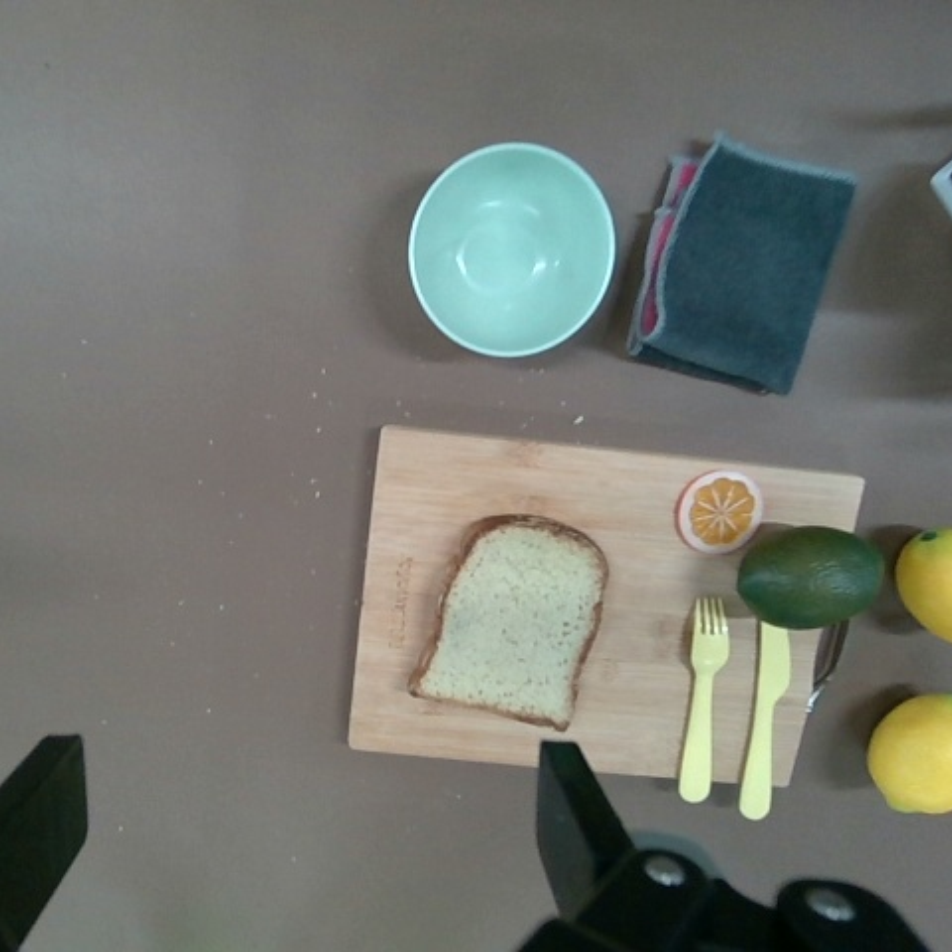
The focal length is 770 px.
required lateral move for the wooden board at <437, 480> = Right.
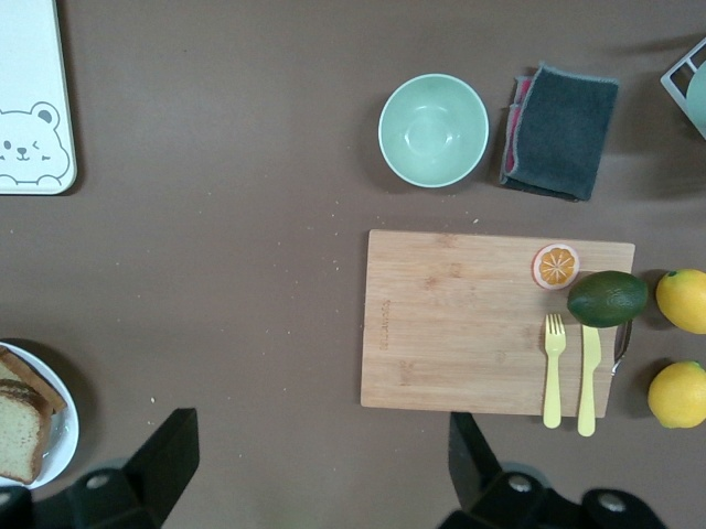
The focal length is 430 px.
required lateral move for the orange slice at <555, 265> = Right.
